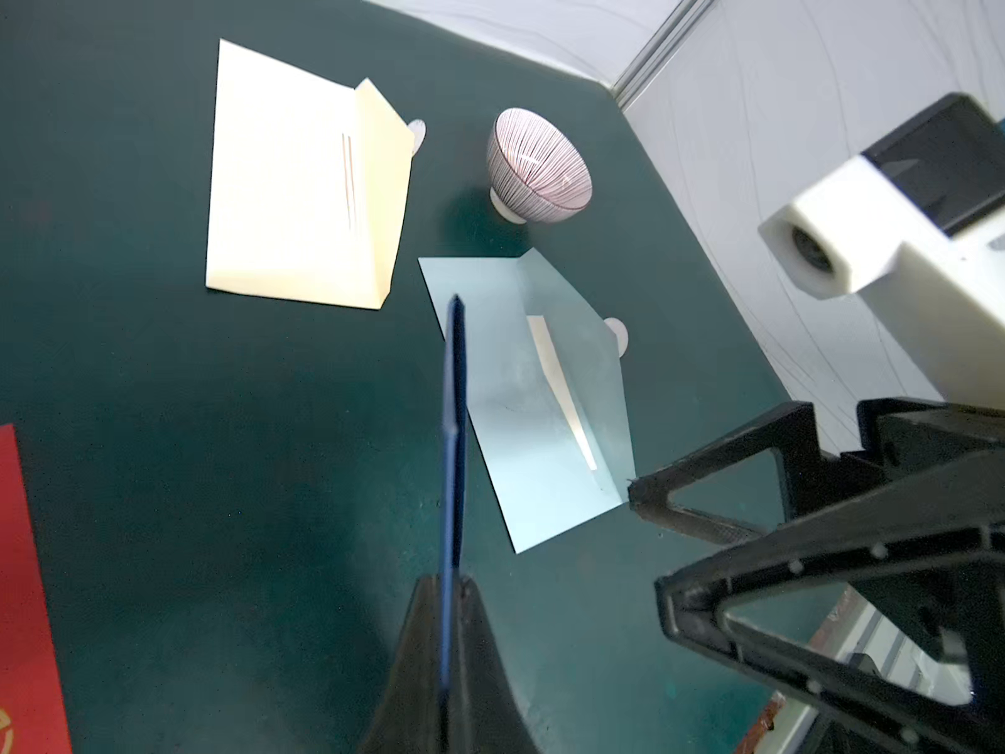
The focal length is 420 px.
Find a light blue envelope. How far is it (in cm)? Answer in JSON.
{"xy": [558, 451], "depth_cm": 37.9}
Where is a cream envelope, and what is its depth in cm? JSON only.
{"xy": [311, 139], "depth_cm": 38.4}
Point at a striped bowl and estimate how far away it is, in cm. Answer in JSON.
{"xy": [545, 168], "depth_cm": 51.3}
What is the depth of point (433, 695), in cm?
6.3
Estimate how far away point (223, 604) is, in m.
0.24
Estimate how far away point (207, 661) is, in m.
0.23
